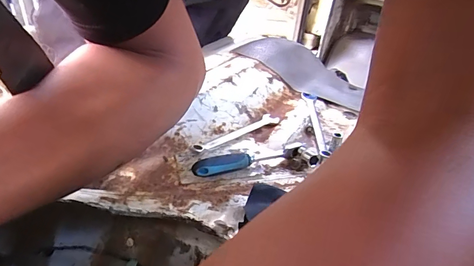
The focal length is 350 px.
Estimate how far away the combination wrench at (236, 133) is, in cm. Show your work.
Edges: (193, 149), (278, 117)
Real size parallel to the image plane ≈ 11.2 cm
Size in pixels = √((278 - 193)² + (149 - 117)²) = 91 px
Depth = focal length · real size / size in pixels = 350 · 11.2 / 91 = 43.1 cm
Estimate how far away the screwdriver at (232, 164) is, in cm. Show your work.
Edges: (192, 173), (282, 154)
Real size parallel to the image plane ≈ 9.7 cm
Size in pixels = √((282 - 192)² + (173 - 154)²) = 92 px
Depth = focal length · real size / size in pixels = 350 · 9.7 / 92 = 36.9 cm
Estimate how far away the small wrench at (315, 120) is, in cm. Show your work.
Edges: (304, 92), (322, 154)
Real size parallel to the image plane ≈ 8.7 cm
Size in pixels = √((322 - 304)² + (154 - 92)²) = 65 px
Depth = focal length · real size / size in pixels = 350 · 8.7 / 65 = 46.8 cm
